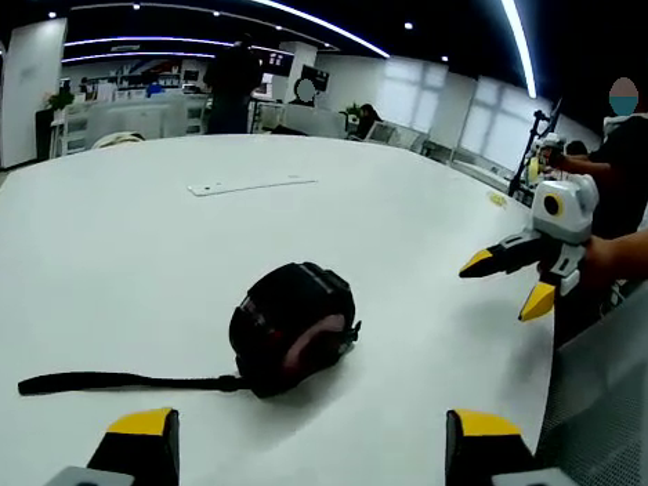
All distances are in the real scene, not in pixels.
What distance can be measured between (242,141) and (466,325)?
93.6 centimetres

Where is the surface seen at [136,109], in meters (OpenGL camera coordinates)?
(-0.776, 0.589, -0.944)

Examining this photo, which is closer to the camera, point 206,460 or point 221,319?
point 206,460

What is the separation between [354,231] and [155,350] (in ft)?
1.136

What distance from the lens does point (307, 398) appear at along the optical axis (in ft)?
0.619

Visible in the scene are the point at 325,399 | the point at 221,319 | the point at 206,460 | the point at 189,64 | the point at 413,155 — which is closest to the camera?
the point at 206,460

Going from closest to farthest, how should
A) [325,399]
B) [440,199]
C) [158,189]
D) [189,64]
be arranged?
[325,399], [158,189], [440,199], [189,64]

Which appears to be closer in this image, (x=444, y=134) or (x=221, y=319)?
(x=221, y=319)

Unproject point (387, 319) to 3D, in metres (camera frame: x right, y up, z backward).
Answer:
(0.066, -0.079, -0.289)

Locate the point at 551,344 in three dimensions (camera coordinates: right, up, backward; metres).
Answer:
(0.332, -0.134, -0.307)

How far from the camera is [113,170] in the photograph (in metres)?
0.536

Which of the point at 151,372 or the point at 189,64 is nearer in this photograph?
the point at 151,372

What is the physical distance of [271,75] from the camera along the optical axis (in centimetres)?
348.3

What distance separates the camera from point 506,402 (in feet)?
0.686

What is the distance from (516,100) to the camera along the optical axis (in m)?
4.342

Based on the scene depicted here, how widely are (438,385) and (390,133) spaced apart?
168.78 inches

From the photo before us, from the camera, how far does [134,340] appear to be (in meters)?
0.192

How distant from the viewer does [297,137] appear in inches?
50.86

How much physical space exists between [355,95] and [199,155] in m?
6.713

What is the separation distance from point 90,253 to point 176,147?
2.036 feet

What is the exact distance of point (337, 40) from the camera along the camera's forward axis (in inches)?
219.82

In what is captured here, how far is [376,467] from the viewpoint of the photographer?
0.480 feet

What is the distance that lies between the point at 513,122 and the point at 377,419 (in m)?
6.117
